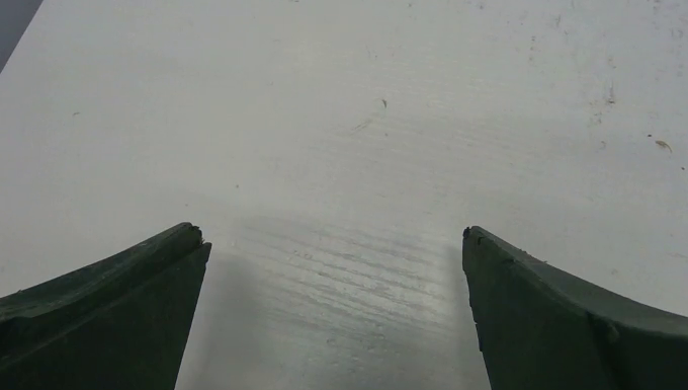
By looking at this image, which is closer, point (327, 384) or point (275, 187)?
point (327, 384)

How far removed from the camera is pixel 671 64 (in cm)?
18.9

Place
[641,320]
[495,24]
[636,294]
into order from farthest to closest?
[495,24], [636,294], [641,320]

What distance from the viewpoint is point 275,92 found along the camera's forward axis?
203mm

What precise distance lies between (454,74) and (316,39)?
0.224 ft

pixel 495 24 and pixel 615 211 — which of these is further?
pixel 495 24

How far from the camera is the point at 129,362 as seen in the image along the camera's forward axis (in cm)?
9.9

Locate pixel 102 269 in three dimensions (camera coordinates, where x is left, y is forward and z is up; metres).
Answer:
(0.055, 0.099, -0.017)

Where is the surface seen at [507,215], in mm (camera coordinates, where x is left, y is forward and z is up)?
(-65, 175, -8)

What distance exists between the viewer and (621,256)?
166mm

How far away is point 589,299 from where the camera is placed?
0.275 ft

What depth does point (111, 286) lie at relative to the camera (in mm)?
91

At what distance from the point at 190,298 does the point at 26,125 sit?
0.484 ft

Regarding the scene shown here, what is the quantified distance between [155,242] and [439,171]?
0.114 meters

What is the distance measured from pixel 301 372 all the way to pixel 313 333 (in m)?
0.014

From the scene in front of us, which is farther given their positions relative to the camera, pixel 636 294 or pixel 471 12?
pixel 471 12

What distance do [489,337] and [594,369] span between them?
0.054 m

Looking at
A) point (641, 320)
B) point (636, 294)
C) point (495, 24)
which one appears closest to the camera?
point (641, 320)

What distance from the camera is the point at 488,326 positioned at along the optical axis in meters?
0.122

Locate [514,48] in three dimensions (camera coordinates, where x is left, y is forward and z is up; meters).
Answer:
(-0.078, 0.198, 0.067)

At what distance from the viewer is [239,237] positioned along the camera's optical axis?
183 millimetres

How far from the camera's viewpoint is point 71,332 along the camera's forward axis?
0.079 m

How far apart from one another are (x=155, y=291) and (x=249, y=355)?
68mm
